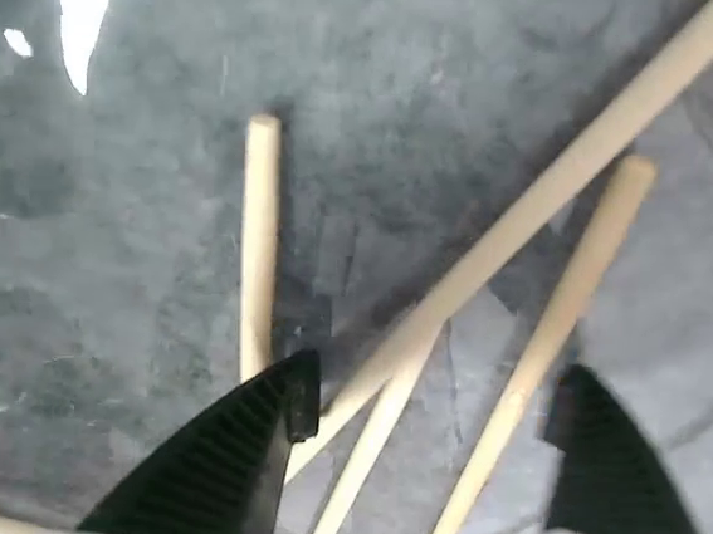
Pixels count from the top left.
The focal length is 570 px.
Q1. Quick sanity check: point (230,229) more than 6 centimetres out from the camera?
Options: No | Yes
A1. Yes

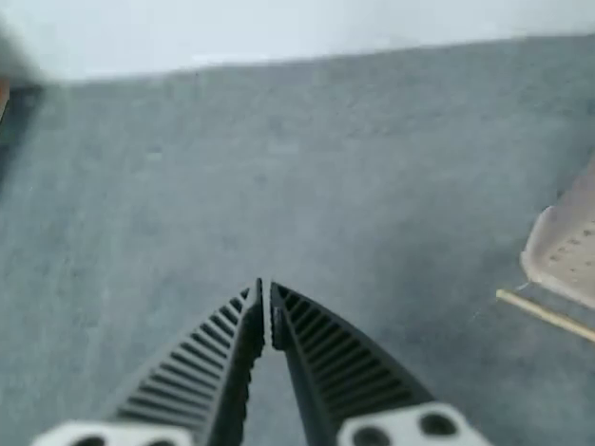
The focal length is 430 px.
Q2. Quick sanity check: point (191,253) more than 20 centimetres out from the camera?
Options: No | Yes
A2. Yes

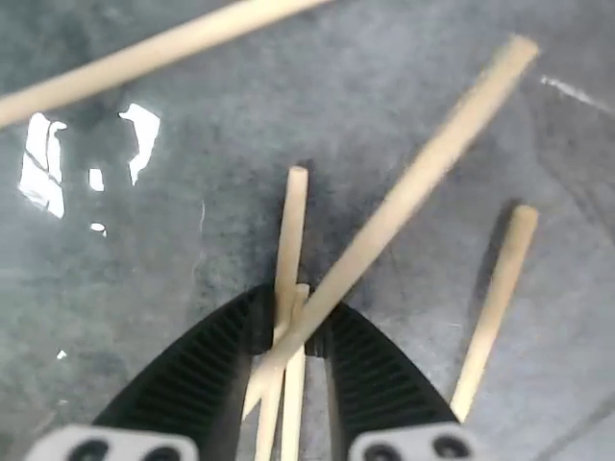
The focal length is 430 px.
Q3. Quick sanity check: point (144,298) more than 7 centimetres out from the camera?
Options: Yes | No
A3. Yes

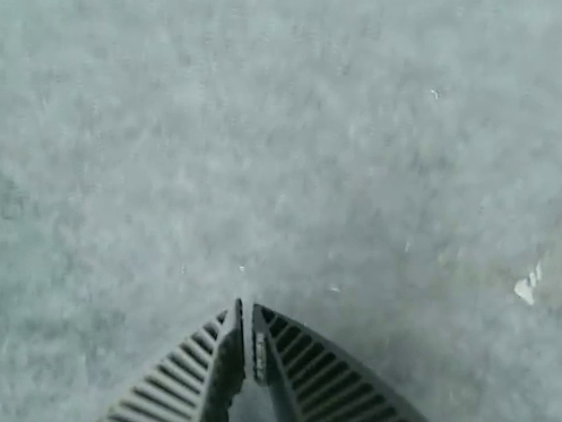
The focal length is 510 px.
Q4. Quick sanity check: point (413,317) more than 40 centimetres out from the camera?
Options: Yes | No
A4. No

